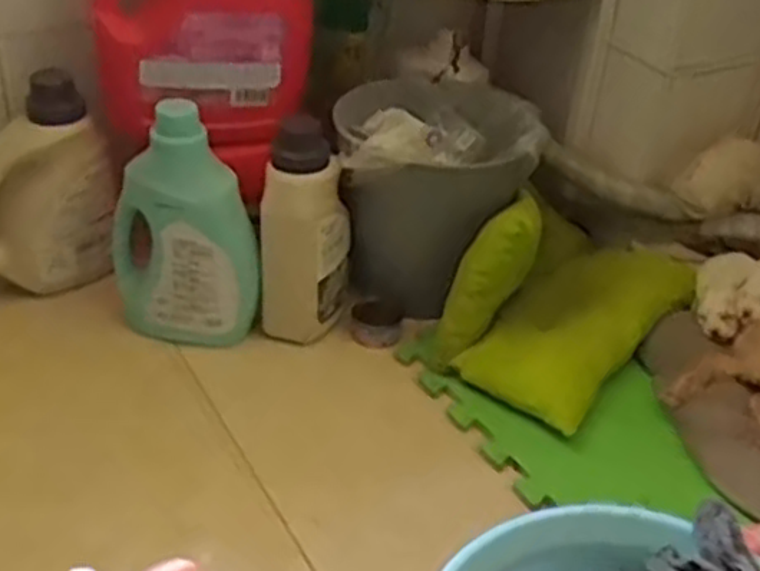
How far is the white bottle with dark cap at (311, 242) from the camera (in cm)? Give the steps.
Opposite edges: (303, 113), (306, 343)
Actual span ≈ 27.5 cm
Span in the image = √((306 - 303)² + (343 - 113)²) = 230 px
Focal length ≈ 920 px
Depth = focal length × actual span / span in the image = 920 × 27.5 / 230 = 110.0 cm
